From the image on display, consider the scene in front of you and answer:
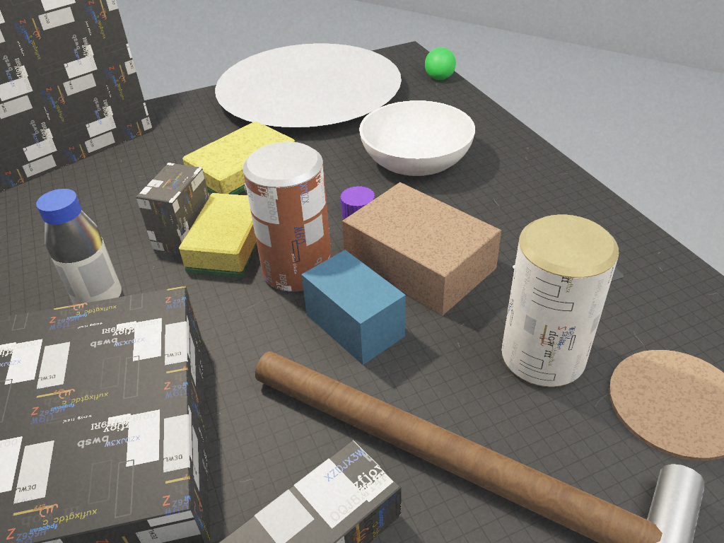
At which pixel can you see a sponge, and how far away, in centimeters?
[220,237], 60.3 centimeters

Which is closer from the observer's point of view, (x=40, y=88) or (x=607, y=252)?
(x=607, y=252)

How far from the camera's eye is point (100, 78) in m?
0.74

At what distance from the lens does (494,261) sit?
0.59 meters

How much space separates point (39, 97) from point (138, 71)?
8.811 ft

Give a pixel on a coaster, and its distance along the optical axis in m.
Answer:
(671, 403), 0.479 m

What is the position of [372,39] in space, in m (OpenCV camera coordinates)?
(0.057, -1.201, 3.351)

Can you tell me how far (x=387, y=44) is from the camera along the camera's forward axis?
3.30 metres

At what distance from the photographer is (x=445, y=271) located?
1.750 feet

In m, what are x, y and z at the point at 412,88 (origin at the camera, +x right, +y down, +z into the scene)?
(0.069, -0.250, 0.884)

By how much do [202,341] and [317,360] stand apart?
10.1cm

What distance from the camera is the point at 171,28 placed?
3.57m

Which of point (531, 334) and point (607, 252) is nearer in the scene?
point (607, 252)

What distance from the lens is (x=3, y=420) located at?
1.376 feet

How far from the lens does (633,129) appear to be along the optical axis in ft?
8.48

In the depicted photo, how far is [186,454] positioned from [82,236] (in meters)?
0.22

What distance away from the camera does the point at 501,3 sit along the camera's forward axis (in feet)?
10.86

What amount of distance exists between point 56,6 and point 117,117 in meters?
0.14
